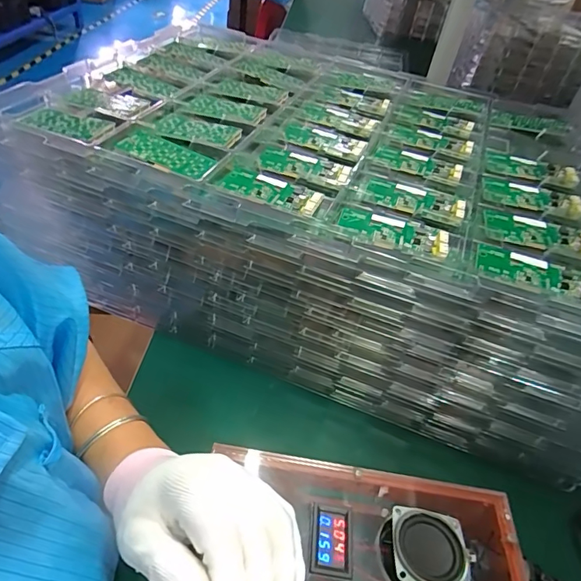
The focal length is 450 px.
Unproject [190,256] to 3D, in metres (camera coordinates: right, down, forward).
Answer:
(-0.098, -0.033, 0.437)

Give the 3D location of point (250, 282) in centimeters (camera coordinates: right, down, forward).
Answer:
(-3.9, -0.8, 42.7)

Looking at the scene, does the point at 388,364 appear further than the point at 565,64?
No

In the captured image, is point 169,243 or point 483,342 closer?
point 483,342

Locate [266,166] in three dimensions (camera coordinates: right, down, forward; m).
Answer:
(-0.025, -0.125, 0.460)

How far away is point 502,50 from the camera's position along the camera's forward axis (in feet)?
3.467

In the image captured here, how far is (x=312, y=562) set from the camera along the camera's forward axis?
0.298 m

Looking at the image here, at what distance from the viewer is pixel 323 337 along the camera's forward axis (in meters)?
0.441

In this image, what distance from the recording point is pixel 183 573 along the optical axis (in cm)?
22.0

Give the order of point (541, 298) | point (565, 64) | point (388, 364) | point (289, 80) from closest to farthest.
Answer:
point (541, 298) < point (388, 364) < point (289, 80) < point (565, 64)

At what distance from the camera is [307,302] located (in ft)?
1.371

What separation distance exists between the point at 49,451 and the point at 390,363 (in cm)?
30.0

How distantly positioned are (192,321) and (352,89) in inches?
15.72

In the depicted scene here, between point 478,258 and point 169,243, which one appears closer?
point 478,258

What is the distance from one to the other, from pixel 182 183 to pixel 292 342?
188 mm

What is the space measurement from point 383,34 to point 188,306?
1595mm

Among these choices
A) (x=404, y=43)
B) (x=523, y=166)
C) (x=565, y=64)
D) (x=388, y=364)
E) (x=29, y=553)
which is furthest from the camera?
(x=404, y=43)

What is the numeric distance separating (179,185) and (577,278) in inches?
13.63

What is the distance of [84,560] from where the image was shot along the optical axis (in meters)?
0.238

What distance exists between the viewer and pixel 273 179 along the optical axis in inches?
17.43

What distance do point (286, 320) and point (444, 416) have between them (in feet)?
0.603

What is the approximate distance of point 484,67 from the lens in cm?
112.2

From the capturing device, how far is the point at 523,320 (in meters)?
0.349
